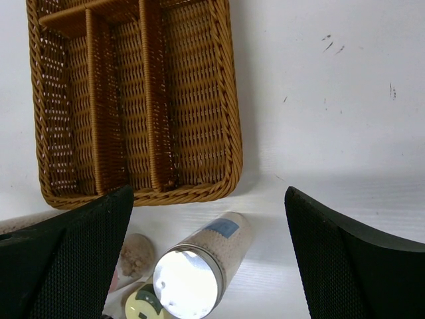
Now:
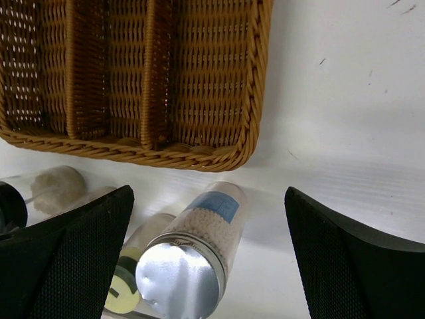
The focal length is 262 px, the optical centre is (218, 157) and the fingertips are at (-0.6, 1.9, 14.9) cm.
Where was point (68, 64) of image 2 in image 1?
[94, 138]
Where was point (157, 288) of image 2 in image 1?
[171, 292]
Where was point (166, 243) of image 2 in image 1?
[173, 251]
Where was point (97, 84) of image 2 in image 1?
[116, 150]
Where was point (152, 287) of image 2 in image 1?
[167, 291]
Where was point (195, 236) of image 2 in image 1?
[197, 246]
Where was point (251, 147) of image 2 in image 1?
[236, 175]
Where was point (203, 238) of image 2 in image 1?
[203, 247]
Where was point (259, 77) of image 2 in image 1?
[232, 121]
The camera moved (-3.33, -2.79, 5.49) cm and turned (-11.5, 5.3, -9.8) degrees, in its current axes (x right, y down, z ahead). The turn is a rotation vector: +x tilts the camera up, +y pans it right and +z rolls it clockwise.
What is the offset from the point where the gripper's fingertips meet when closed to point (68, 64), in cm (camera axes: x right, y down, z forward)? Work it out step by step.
Match in image 1: (94, 138)
Lens distortion: small
With the camera's turn undone = (94, 138) rotated by (11.5, -5.3, 9.8) degrees = (67, 56)
Shift in y = 56 - 64 = -8 px, too small to triangulate
Estimated depth ≈ 25.4 cm
Right of the camera ≈ -14.7 cm
Down from the camera ≈ -9.2 cm
From the fingertips = (right, down, depth) - fingertips = (-14.7, -9.2, 25.4) - (-0.6, 1.9, 14.9) = (-14.1, -11.1, 10.5) cm
Between the fingers? no
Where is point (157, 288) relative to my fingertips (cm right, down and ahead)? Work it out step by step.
Match in image 1: (171, 292)
Lens distortion: small
With the camera's turn undone = (171, 292) rotated by (11.5, -5.3, 9.8) degrees = (133, 222)
Shift in y = 222 - 288 = -66 px
Pixels from centre = 222 - 157 = 65 px
Depth = (focal length * move down - pixels from centre * move ahead) / shift = (262 * (-2.79) - 65 * 5.49) / (-66) = (-730.98 - 356.85) / (-66) = -1087.83 / (-66) = 16.5 cm
Right of the camera ≈ -3.9 cm
Down from the camera ≈ 8.4 cm
From the fingertips = (right, down, depth) - fingertips = (-3.9, 8.4, 16.5) - (-0.6, 1.9, 14.9) = (-3.3, 6.5, 1.6) cm
Between the fingers? no
